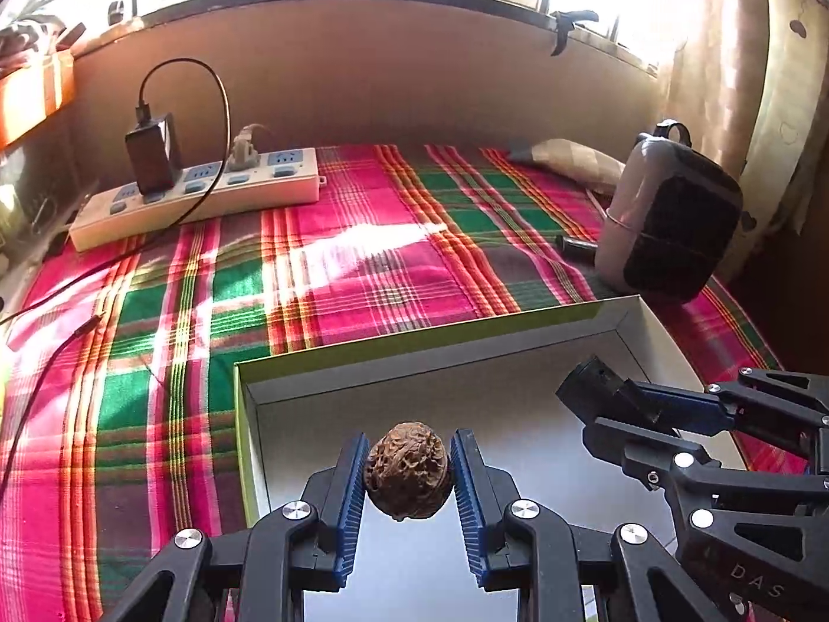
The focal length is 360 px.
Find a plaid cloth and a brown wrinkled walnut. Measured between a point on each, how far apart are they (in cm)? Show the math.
Plaid cloth: at (348, 254), depth ≈ 24.5 cm
Brown wrinkled walnut: at (406, 476), depth ≈ 9.8 cm
Difference across the image ≈ 10.9 cm
Depth difference = 24.5 - 9.8 = 14.7 cm
Total distance = √(difference across the image² + depth difference²) = √(10.9² + 14.7²) = 18.3 cm
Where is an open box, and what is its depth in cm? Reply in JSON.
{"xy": [348, 372], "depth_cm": 16.9}
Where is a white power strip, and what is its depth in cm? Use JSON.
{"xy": [195, 195], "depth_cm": 25.0}
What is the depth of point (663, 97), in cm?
33.5
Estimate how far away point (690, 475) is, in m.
0.083
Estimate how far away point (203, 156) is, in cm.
37.9
